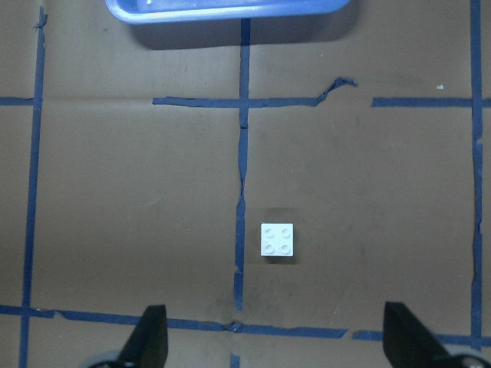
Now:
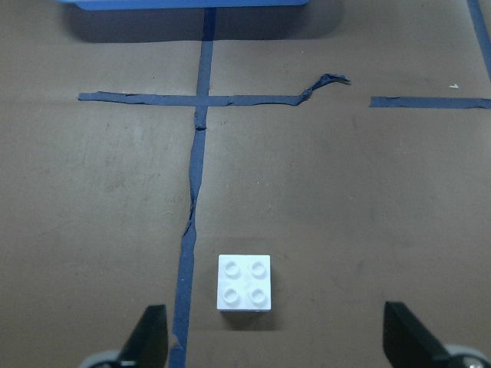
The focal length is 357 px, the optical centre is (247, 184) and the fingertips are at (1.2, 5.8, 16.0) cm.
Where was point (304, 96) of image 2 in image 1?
[320, 98]
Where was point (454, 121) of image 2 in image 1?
[435, 118]
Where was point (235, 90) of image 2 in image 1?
[268, 94]
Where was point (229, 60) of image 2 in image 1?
[262, 66]
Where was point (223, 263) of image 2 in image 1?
[264, 229]
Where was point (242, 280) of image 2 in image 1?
[275, 239]
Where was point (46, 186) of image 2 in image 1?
[144, 172]
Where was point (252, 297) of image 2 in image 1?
[281, 249]
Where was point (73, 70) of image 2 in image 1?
[145, 78]
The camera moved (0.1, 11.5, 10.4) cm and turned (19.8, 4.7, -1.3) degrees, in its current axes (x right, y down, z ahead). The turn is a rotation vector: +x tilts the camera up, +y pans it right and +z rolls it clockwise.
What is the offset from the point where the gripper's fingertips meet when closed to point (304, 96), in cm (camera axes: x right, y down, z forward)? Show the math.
Same point in image 1: (320, 98)
Lens distortion: small
Without the rotation = (320, 98) rotated by (-19.8, -4.7, 1.3) degrees = (289, 225)
Disparity in y = 225 - 96 = 129 px
Pixels from centre = 225 - 184 = 41 px
Depth = (focal length × move down - pixels from centre × move ahead) / disparity = (357 × 11.5 - 41 × 10.4) / 129 = (4105.5 - 426.4) / 129 = 3679.1 / 129 = 28.5 cm
Right of the camera = (x - centre x) × depth / focal length = (304 - 247) × 28.5 / 357 = 4.6 cm
Down from the camera = (y - centre y) × depth / focal length = (96 - 184) × 28.5 / 357 = -7.0 cm
Offset = (right, down, depth) - fingertips = (4.6, -7.0, 28.5) - (1.2, 5.8, 16.0) = (3.4, -12.8, 12.5) cm
Is that point where the fingertips would close? no
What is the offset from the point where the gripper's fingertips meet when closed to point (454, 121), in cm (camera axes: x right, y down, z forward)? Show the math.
Same point in image 1: (435, 118)
Lens distortion: small
Without the rotation = (435, 118) rotated by (-19.8, -4.7, 1.3) degrees = (399, 247)
Disparity in y = 247 - 121 = 126 px
Pixels from centre = 247 - 184 = 63 px
Depth = (focal length × move down - pixels from centre × move ahead) / disparity = (357 × 11.5 - 63 × 10.4) / 126 = (4105.5 - 655.2) / 126 = 3450.3 / 126 = 27.4 cm
Right of the camera = (x - centre x) × depth / focal length = (454 - 247) × 27.4 / 357 = 15.9 cm
Down from the camera = (y - centre y) × depth / focal length = (121 - 184) × 27.4 / 357 = -4.8 cm
Offset = (right, down, depth) - fingertips = (15.9, -4.8, 27.4) - (1.2, 5.8, 16.0) = (14.7, -10.6, 11.4) cm
Is that point where the fingertips would close? no
